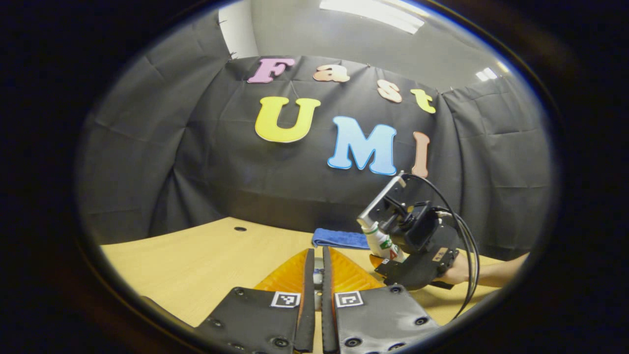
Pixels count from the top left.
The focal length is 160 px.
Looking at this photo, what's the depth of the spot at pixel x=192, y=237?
0.399 m from the camera.
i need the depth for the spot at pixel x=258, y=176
It's roughly 0.733 m from the lens.
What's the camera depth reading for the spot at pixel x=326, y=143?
The spot at pixel x=326, y=143 sits about 0.769 m away.
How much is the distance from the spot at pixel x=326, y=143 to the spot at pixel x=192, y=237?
It comes to 0.760 m.
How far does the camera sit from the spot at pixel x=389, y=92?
The camera is 0.838 m from the spot at pixel x=389, y=92.
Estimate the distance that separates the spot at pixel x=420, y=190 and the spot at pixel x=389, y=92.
Straight line: 0.774 m.
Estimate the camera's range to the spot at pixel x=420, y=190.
About 0.769 m.
